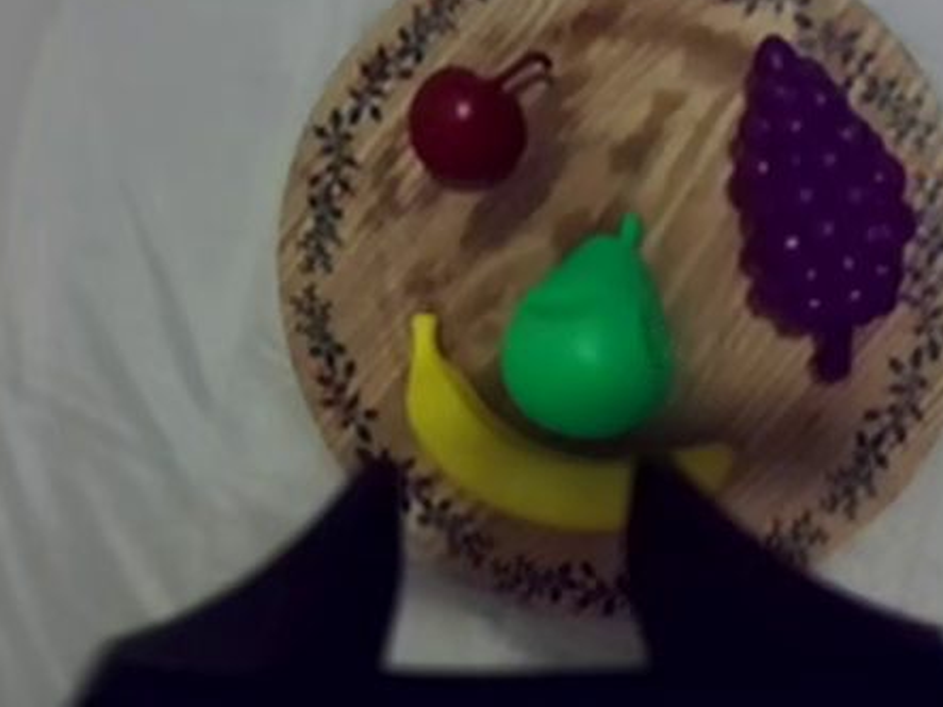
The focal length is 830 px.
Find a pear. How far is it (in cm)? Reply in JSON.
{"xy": [586, 354], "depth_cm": 31.1}
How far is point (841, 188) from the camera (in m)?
0.28
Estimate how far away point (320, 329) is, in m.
0.40
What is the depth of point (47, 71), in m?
0.47
